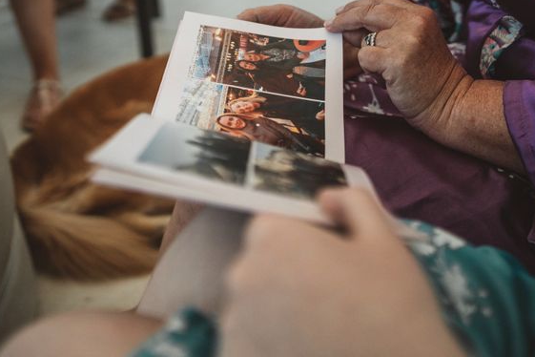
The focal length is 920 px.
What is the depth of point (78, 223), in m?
1.68
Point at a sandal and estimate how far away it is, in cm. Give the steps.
Position in the image: (41, 103)
Edge pixels: (25, 130), (54, 79)
Span in the image = sqrt((54 - 25)^2 + (130 - 79)^2) = 59 px
Physical span ≈ 14.5 cm
Depth = focal length * physical span / span in the image = 920 * 14.5 / 59 = 226.1 cm
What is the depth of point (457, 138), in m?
1.22
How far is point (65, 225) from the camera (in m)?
1.69
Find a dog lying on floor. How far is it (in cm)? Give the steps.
Position in the image: (70, 194)
Edge pixels: (79, 278), (102, 75)
Span in the image = sqrt((102 - 79)^2 + (278 - 75)^2) = 204 px
Physical span ≈ 39.2 cm
Depth = focal length * physical span / span in the image = 920 * 39.2 / 204 = 176.8 cm
